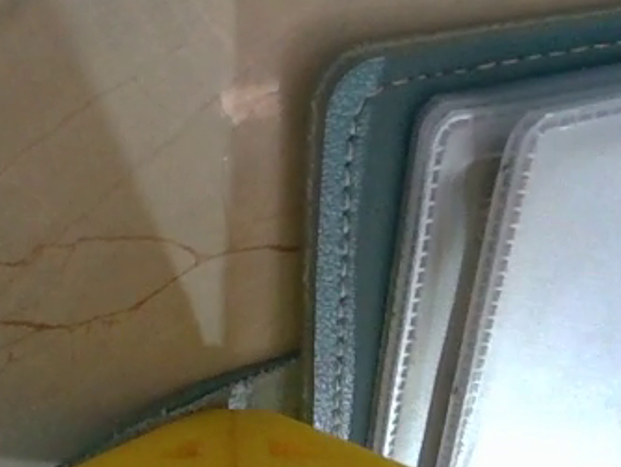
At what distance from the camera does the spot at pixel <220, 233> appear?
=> 0.08 m
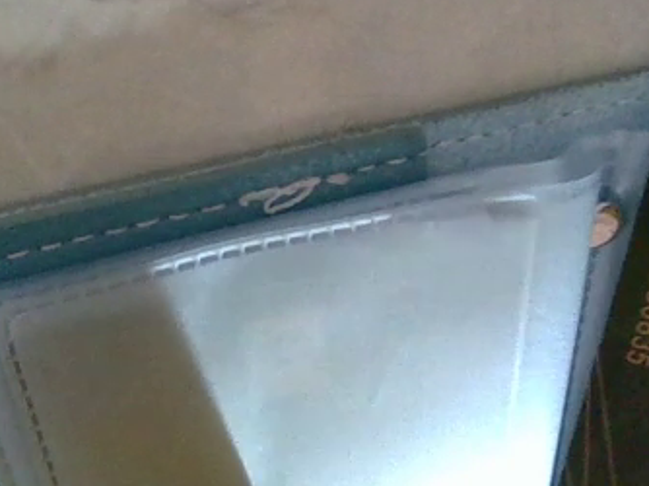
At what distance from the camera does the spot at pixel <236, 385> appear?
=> 0.08 m
